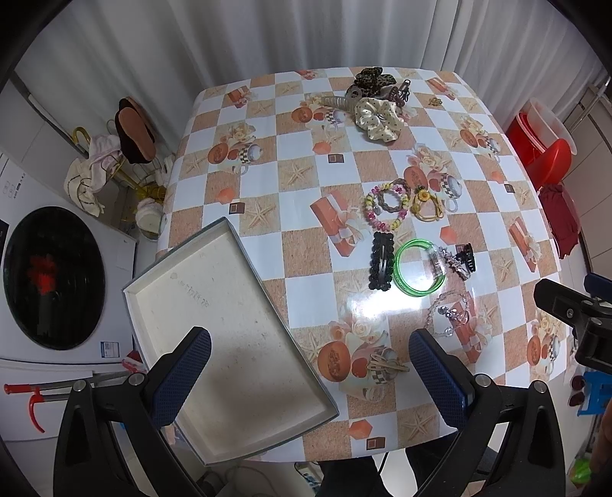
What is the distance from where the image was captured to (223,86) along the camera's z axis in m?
0.46

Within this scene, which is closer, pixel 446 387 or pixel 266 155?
pixel 446 387

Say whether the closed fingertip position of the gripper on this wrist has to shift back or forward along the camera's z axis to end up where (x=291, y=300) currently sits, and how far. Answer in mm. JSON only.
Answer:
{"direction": "forward", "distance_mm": 173}

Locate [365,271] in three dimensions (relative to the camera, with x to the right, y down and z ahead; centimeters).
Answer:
(7.6, 1.4, 30.7)

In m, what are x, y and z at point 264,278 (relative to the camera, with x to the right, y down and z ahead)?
(-0.059, 0.023, 0.314)

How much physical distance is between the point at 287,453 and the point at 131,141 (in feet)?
2.99

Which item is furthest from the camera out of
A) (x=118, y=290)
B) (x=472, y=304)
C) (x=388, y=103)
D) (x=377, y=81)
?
(x=118, y=290)

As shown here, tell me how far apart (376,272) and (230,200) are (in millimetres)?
245

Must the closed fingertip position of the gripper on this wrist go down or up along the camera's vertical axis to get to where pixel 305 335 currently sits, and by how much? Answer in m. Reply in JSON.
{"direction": "down", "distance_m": 0.060}

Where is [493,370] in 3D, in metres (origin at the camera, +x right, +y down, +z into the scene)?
(0.279, 0.165, 0.245)

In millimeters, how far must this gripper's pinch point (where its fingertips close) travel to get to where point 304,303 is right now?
172

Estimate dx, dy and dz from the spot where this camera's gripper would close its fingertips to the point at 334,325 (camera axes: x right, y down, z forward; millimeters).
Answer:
(34, 47, 160)

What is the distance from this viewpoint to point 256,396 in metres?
0.27

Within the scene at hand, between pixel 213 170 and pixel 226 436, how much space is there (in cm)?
42.7

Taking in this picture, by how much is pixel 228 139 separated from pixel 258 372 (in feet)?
1.32

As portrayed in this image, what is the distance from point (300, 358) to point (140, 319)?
256 millimetres

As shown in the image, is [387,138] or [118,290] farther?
[118,290]

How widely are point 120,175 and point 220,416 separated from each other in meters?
0.98

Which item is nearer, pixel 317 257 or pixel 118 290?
pixel 317 257

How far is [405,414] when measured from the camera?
0.808 feet

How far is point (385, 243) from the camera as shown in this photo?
1.017ft

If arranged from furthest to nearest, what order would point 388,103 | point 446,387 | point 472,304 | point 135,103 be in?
point 135,103 > point 388,103 > point 472,304 > point 446,387

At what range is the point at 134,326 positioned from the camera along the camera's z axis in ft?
0.88

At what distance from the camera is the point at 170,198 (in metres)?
0.36

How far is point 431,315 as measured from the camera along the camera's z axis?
28.2cm

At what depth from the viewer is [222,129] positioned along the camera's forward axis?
0.40 metres

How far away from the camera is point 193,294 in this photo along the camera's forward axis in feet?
1.00
